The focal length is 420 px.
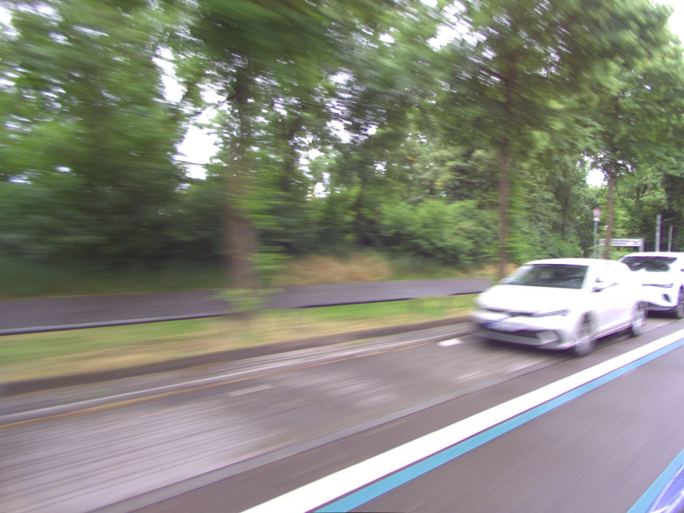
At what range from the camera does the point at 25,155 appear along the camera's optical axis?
12.3 m

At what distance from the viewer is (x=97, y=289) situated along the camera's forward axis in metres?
9.96

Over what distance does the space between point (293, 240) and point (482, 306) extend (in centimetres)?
890

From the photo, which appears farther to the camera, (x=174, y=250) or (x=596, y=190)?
(x=596, y=190)

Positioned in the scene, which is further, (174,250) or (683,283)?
(174,250)

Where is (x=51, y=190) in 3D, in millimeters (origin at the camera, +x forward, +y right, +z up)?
(12063, -8030, 1768)

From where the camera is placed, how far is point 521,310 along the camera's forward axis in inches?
252

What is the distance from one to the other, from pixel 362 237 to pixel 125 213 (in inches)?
426

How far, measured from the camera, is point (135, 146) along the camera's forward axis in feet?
41.7

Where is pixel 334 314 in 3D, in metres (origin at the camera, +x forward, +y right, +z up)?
(7.99, -0.13, -1.05)

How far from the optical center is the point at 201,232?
1209cm

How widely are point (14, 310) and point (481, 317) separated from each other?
8.14 metres

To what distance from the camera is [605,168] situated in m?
17.6

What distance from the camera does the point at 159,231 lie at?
40.4ft

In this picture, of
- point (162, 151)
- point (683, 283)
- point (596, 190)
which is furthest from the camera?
point (596, 190)

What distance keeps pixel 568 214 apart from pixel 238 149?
47.3 m

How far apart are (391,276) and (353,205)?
4.21 metres

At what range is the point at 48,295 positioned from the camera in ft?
31.2

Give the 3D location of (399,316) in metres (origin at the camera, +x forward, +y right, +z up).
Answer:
(8.09, 1.10, -1.10)

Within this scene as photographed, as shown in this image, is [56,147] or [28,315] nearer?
[28,315]

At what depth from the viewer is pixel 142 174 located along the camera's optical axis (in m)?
11.0

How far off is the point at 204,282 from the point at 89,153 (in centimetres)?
421

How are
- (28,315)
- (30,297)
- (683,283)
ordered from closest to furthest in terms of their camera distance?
(28,315) → (30,297) → (683,283)
